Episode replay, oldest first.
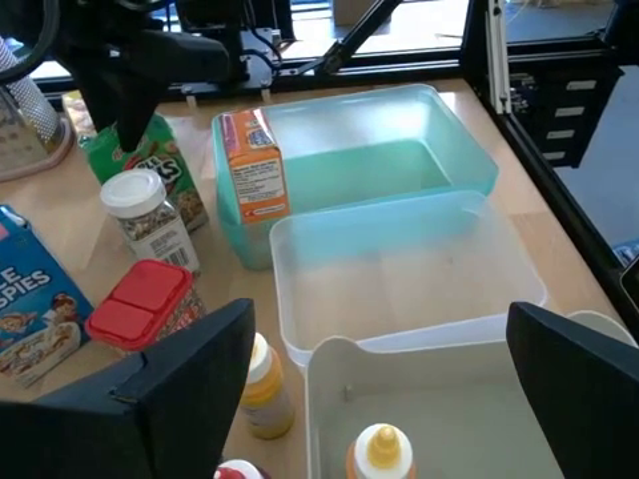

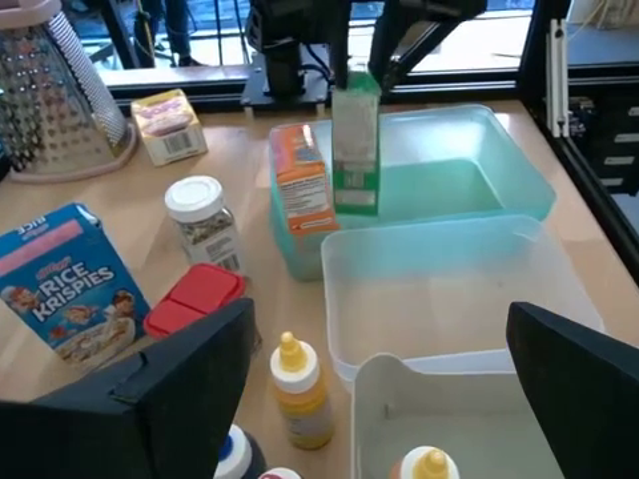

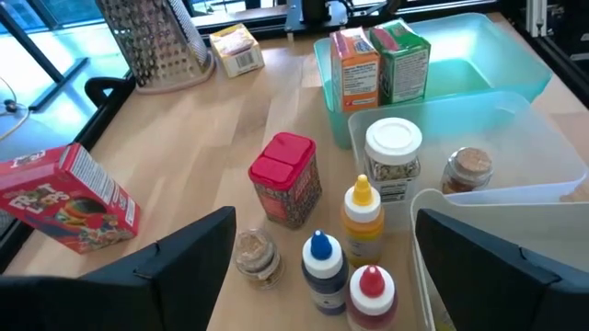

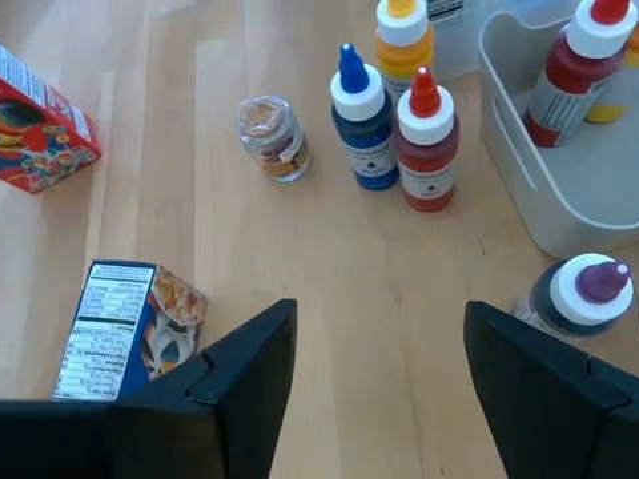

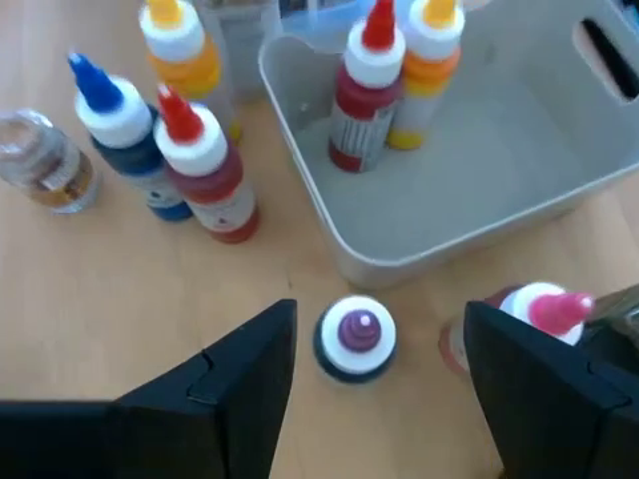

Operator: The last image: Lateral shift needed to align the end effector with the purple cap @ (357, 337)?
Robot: Left 4 mm.
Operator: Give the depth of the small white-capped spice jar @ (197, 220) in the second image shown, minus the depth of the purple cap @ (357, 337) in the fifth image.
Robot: 192 mm.
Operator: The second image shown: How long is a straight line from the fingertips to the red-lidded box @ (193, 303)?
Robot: 222 mm.
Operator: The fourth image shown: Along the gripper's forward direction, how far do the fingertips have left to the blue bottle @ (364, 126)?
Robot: 146 mm.
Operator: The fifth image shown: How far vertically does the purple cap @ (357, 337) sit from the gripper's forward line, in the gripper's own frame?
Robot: Down 26 mm.
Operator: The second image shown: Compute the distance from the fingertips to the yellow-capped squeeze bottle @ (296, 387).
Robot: 153 mm.
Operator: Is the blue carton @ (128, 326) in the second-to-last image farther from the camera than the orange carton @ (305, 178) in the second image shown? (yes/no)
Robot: No.
